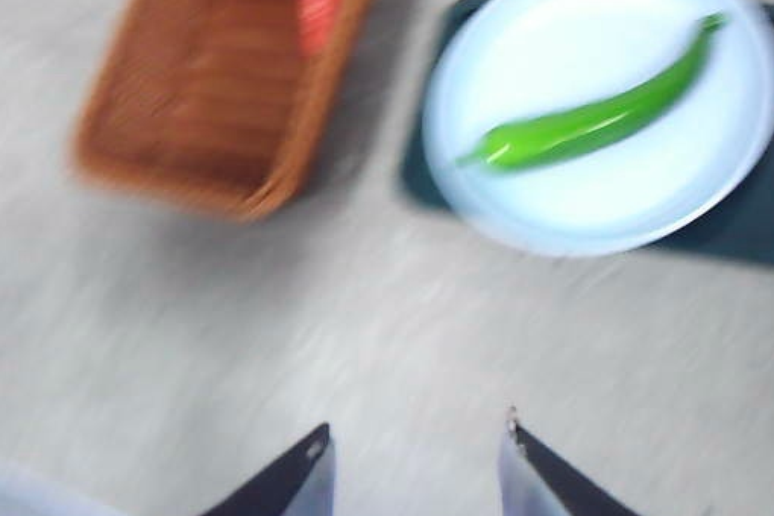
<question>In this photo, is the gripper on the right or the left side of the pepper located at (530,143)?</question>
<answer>left</answer>
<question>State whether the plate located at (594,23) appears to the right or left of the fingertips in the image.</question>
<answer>right</answer>
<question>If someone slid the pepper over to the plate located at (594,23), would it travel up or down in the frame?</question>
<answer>up</answer>
